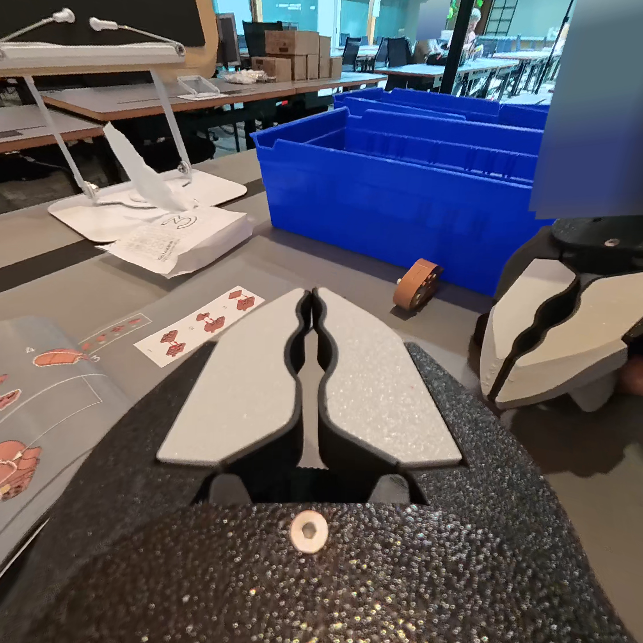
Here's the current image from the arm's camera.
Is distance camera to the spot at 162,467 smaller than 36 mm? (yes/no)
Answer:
No
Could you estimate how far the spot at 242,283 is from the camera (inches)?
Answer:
Roughly 11.7 in from the viewpoint.
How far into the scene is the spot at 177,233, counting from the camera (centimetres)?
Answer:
Looks like 31.3 cm.
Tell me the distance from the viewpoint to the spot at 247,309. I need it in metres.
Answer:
Depth: 0.268 m.
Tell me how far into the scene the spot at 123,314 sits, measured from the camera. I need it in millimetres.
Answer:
The depth is 261 mm.
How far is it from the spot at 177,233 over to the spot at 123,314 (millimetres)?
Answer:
About 101 mm apart.
